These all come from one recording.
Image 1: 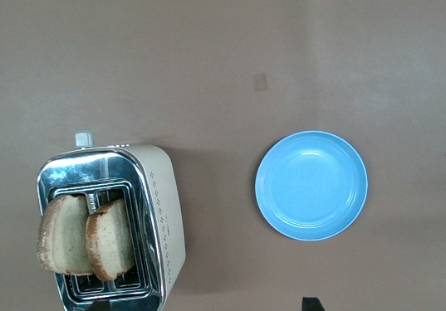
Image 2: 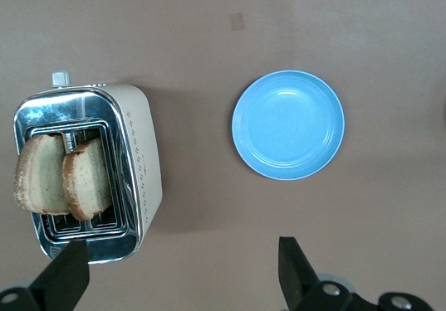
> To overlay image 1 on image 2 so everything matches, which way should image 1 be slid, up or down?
Up
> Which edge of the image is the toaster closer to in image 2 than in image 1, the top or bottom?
Top
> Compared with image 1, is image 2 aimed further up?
No
